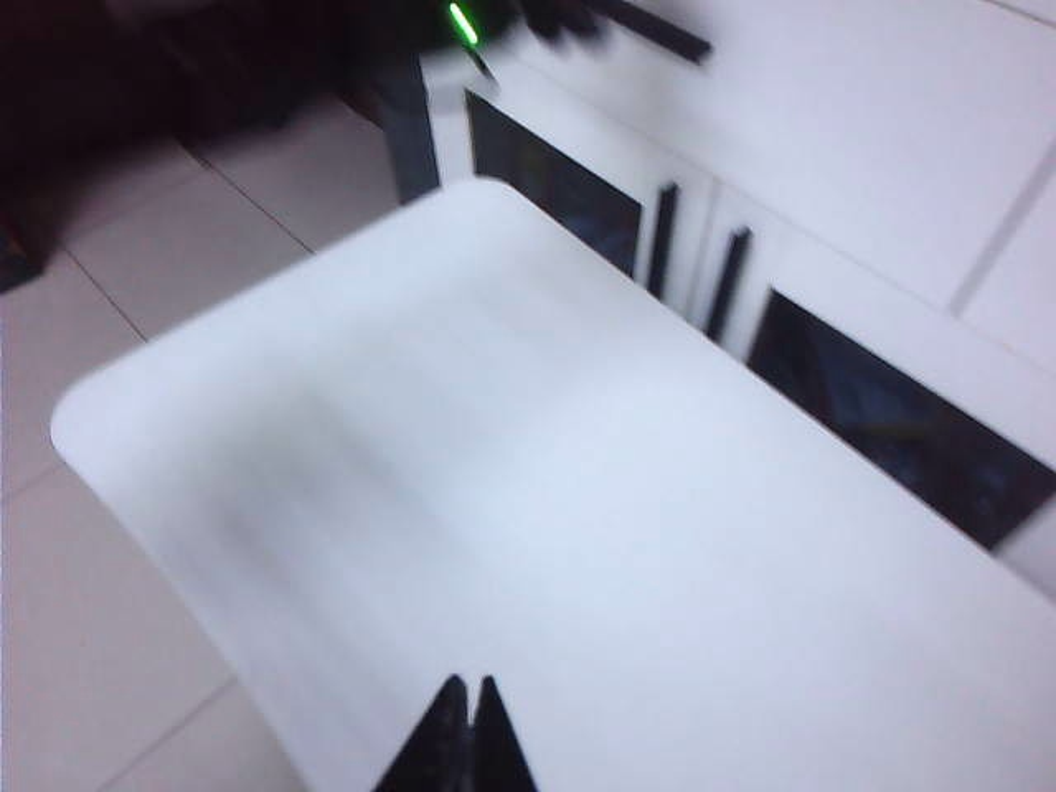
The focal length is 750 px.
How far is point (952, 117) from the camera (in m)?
0.431
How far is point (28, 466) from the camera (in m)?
1.507
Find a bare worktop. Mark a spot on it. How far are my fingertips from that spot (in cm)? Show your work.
Where the fingertips would meet: pixel (467, 686), depth ≈ 9.6 cm
Bare worktop: pixel (545, 497), depth ≈ 56.5 cm
Forward = object depth - fingertip depth = 56.5 - 9.6 = 46.9 cm
Right of the fingertips ≈ 1.5 cm
Down from the fingertips ≈ 4.1 cm
Total distance = sqrt(forward^2 + right^2 + down^2) = sqrt(46.9^2 + 1.5^2 + 4.1^2) = 47.1 cm
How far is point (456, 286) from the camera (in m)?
0.692
